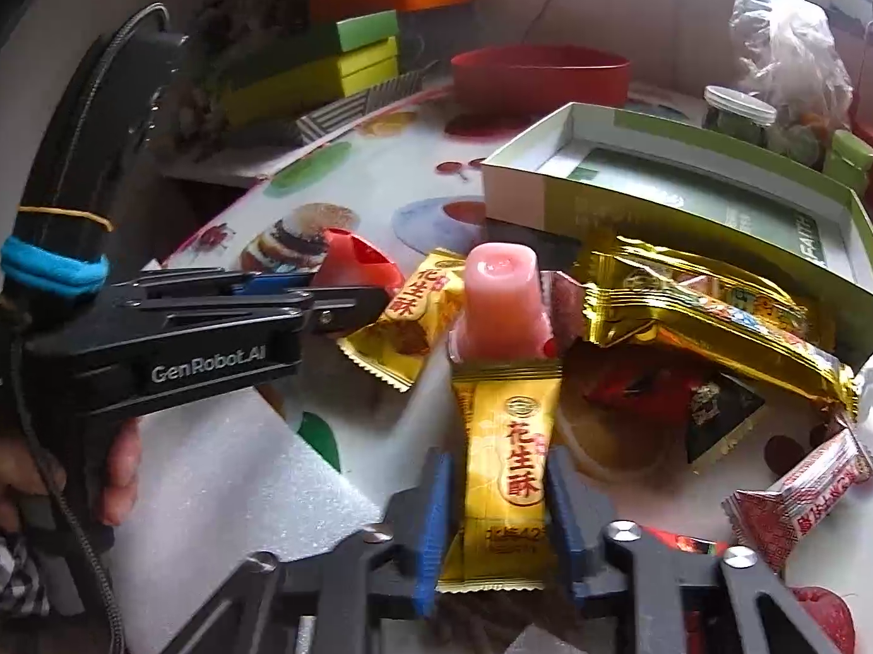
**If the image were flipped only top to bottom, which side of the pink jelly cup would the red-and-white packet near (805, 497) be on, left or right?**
right

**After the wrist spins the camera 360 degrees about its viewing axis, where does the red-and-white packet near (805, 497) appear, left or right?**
right

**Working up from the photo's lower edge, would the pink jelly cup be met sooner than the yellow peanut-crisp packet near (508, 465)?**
no

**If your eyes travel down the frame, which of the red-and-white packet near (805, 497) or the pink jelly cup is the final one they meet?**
the red-and-white packet

